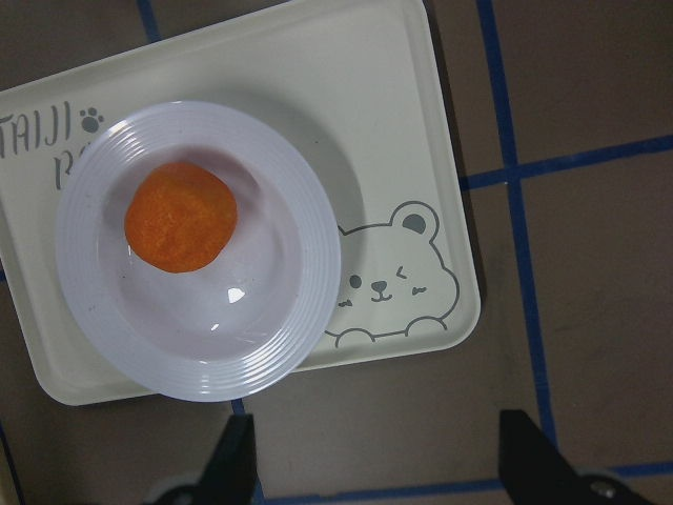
> Would the claim that the orange at [181, 215] is smaller than the plate at [211, 334] be incorrect for the real objects?
No
> If this photo were flipped vertically, which side would the orange at [181, 215] be on, left or right?
Left
> Which would use up more space in a suitcase: the orange at [181, 215] or the plate at [211, 334]?
The plate
> If only the left half of the picture were kept, would the part of the plate at [211, 334] be cropped out?
No
